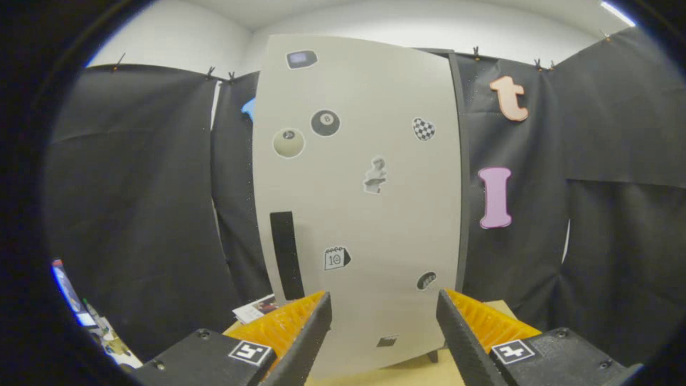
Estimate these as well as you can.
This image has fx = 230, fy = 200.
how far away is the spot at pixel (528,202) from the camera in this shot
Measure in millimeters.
About 804 millimeters from the camera.
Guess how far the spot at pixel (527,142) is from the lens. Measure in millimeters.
Maybe 784 millimeters.
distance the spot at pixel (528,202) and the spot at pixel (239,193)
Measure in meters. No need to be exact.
approx 1.33 meters
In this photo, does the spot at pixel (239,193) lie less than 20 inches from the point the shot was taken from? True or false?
false
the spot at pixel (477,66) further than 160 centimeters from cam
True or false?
false
